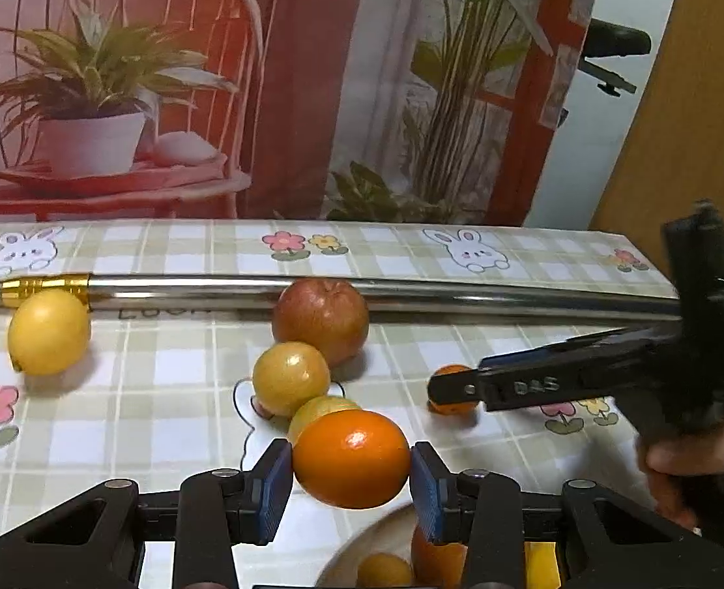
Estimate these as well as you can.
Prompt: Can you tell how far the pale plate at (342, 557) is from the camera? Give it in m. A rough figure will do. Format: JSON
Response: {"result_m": 0.20}

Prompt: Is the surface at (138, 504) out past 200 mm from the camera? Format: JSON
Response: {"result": false}

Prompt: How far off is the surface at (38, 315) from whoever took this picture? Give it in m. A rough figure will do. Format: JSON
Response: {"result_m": 0.25}

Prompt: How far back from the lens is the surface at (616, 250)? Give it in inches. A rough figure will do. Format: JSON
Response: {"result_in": 24}

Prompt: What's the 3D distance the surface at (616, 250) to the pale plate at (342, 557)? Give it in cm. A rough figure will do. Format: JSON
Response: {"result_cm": 57}

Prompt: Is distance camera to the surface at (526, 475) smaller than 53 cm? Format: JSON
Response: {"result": true}

